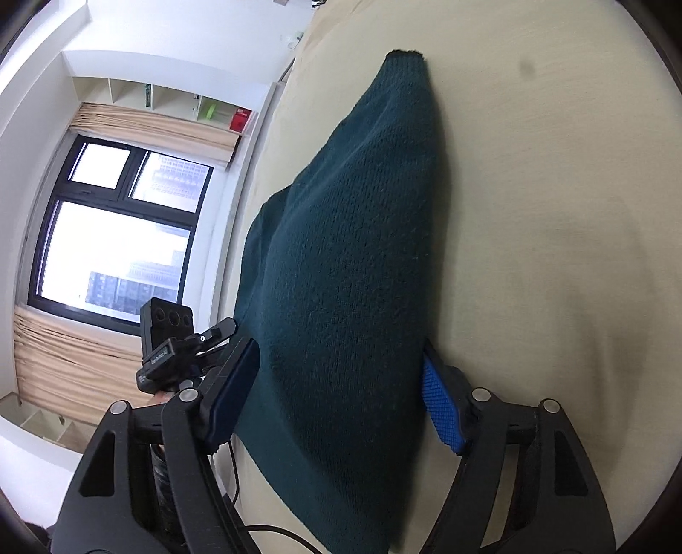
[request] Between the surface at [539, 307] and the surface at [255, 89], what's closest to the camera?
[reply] Pretty sure it's the surface at [539, 307].
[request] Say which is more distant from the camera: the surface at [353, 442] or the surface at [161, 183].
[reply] the surface at [161, 183]
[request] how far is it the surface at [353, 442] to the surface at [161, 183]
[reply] I'd say 102.2in.
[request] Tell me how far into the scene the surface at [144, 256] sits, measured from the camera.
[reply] The camera is 73.7in from the surface at [144, 256].
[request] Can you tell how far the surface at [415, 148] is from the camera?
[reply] Depth: 4.7in.
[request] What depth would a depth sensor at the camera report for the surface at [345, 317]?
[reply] I'd estimate 4.5in.
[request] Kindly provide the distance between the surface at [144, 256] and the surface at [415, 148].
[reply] I'd say 96.9in.
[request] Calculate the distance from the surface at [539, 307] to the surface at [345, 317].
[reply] About 3.2in, straight-line.
